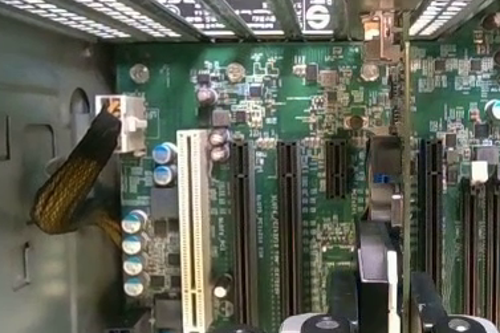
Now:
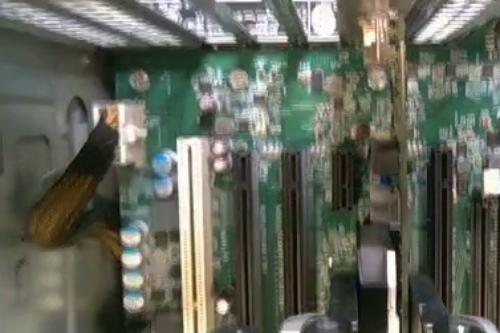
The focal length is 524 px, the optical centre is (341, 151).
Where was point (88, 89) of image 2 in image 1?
[90, 81]
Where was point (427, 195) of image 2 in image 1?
[418, 185]
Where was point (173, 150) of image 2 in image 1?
[172, 141]
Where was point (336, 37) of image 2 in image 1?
[329, 31]
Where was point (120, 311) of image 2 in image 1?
[120, 297]
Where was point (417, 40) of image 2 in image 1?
[407, 35]
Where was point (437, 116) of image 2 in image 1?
[427, 108]
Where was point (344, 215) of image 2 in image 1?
[337, 204]
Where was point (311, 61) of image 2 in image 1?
[305, 55]
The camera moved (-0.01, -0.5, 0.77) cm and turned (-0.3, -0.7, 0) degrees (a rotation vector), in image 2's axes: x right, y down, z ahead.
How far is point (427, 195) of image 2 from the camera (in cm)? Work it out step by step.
Same point in image 1: (418, 185)
Lens distortion: small
Corrected for the turn = (418, 185) rotated by (0.3, 0.7, 0) degrees = (425, 182)
Disparity in y = 182 − 195 = -13 px
Pixels from centre = 182 − 151 = 31 px
Depth = (focal length × move down − pixels from centre × move ahead) ÷ disparity = (524 × (-0.5) − 31 × 0.77) ÷ (-13) = (-262 − 23.87) ÷ (-13) = -285.87 ÷ (-13) = 22.0 cm
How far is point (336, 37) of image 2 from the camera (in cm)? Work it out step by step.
Same point in image 1: (329, 31)
Lens distortion: small
Corrected for the turn = (329, 31) rotated by (0.3, 0.7, 0) degrees = (335, 28)
Disparity in y = 28 − 37 = -9 px, too small to triangulate
Estimated depth ≈ 21.5 cm
